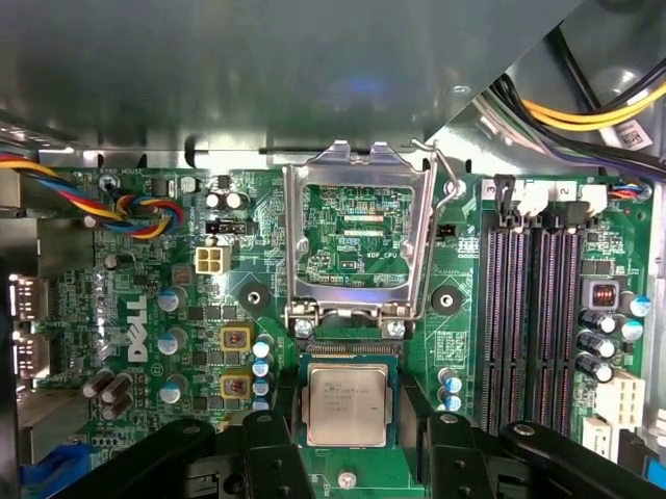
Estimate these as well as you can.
Is the gap between the camera and the spot at pixel (282, 388) smaller than 6.2 cm?
a: Yes b: No
b

What's the depth to the cpu near (346, 404)?
a: 8.7 cm b: 15.5 cm c: 27.7 cm d: 4.9 cm
b

How far away does the spot at pixel (54, 394) sit from the point where this was shot?
a: 15.6 cm b: 7.7 cm
a

I want to know how far the spot at pixel (205, 218) is from the camera.
a: 34.4 cm b: 15.8 cm
b

What's the distance to the spot at pixel (455, 265) from the camera position?
a: 7.6 cm b: 16.1 cm c: 1.7 cm d: 3.6 cm
b

Can you tell how far the spot at pixel (28, 197) is from the camera?
a: 3.5 cm b: 1.8 cm c: 6.9 cm d: 13.6 cm
d

